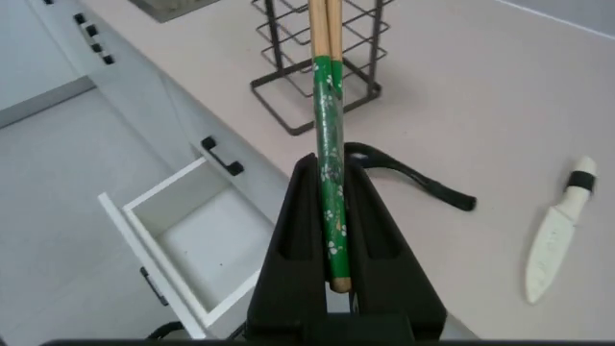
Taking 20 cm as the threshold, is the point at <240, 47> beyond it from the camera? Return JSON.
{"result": true}
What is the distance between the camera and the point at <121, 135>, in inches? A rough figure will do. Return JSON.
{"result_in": 57}
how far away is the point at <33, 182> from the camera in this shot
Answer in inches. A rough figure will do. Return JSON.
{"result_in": 52}
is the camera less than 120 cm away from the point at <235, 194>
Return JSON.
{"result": true}
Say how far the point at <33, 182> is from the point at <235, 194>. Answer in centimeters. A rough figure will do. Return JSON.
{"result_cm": 108}
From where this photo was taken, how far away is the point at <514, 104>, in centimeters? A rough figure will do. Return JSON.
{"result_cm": 44}
